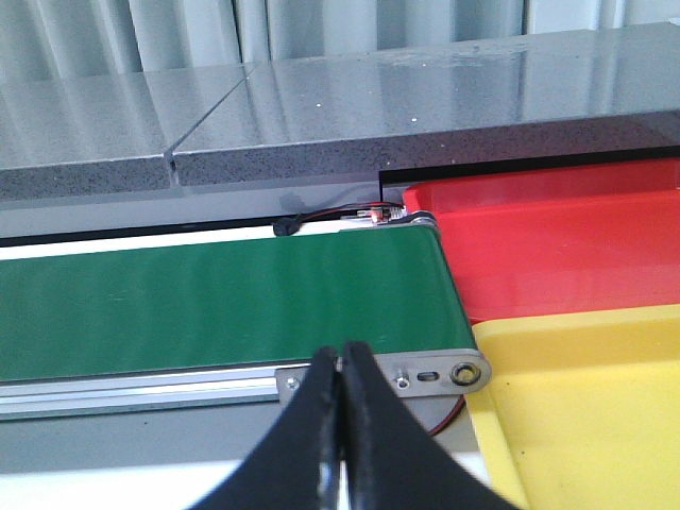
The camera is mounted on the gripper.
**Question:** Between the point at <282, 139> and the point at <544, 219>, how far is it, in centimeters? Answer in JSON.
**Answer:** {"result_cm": 29.0}

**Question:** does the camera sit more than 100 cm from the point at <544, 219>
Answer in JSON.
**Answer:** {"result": false}

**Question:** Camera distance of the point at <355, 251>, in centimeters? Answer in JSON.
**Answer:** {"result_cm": 38.7}

